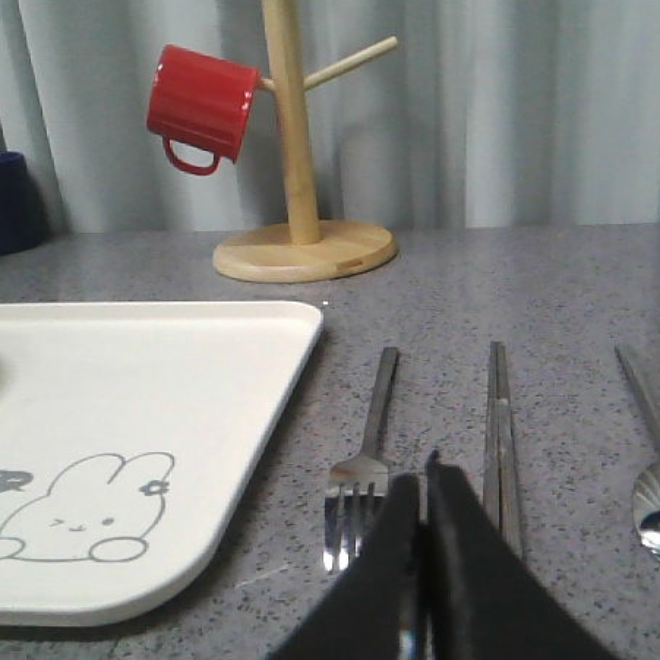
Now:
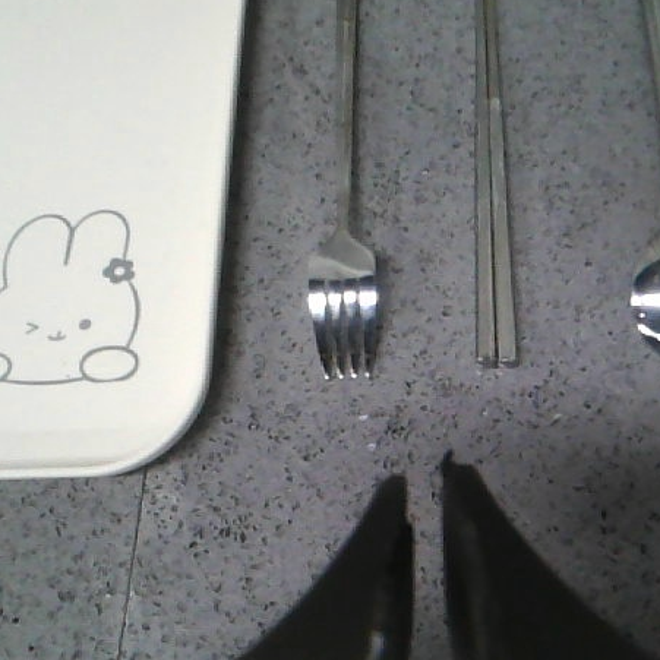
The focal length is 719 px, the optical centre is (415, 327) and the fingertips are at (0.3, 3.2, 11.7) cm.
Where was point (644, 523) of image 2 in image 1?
out of view
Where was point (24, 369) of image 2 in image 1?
[35, 550]
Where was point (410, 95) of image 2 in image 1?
[433, 400]
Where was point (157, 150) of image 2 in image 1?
[216, 421]
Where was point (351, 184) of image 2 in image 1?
[376, 438]
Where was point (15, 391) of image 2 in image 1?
[19, 565]
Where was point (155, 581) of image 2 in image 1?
out of view
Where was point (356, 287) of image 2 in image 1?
[370, 488]
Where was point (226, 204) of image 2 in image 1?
[263, 447]
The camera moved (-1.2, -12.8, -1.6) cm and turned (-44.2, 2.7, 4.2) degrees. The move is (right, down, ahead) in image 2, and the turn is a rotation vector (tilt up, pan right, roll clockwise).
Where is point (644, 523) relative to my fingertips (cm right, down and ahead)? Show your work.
Same point in image 1: out of view, so can't triangulate
Depth ≈ 22.7 cm
Right of the camera = (x - centre x) × depth / focal length = (644 - 415) × 22.7 / 719 = 7.2 cm
Down from the camera = (y - centre y) × depth / focal length = (523 - 327) × 22.7 / 719 = 6.2 cm
Offset = (right, down, depth) - fingertips = (7.2, 6.2, 22.7) - (0.3, 3.2, 11.7) = (6.9, 3.0, 11.0) cm
If I closed now, would that point be between the fingertips? no
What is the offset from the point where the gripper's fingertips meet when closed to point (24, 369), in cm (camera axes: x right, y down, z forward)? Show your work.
Same point in image 1: (35, 550)
Lens distortion: small
Without the rotation = (35, 550) rotated by (44.2, -2.7, -4.2) degrees = (-37, -7)
Parallax in y = -7 - 369 = -376 px
Pixels from centre = -7 - 327 = -334 px
Depth = (focal length × move down - pixels from centre × move ahead) / parallax = (719 × (-12.8) - (-334) × (-1.6)) / (-376) = (-9203.2 - 534.4) / (-376) = -9737.6 / (-376) = 25.9 cm
Right of the camera ≈ -13.9 cm
Down from the camera ≈ 1.5 cm
Offset = (right, down, depth) - fingertips = (-13.9, 1.5, 25.9) - (0.3, 3.2, 11.7) = (-14.2, -1.7, 14.2) cm
If I closed now, would that point be between the fingertips? no
